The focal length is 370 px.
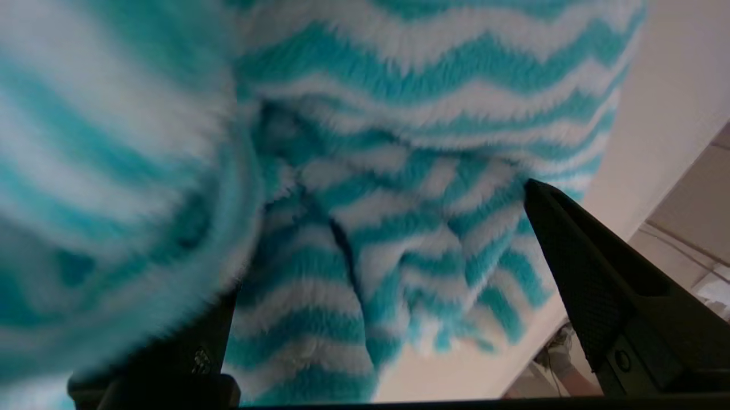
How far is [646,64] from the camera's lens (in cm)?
15.4

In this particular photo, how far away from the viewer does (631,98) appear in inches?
6.40
